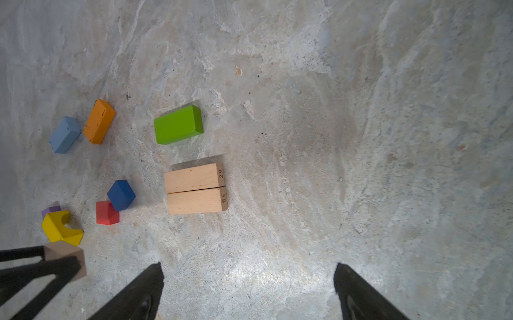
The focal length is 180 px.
1. Measure the sideways offset of the yellow arched wooden block located at (x=59, y=228) from the jaws. Report lengths in centimetres. Return JSON. Count right as positive.
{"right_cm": -29.8}
2. In gripper-forward terms, how far away is the yellow arched wooden block located at (x=59, y=228) from the tips? Report lengths in centimetres. Return JSON.
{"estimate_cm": 16.1}
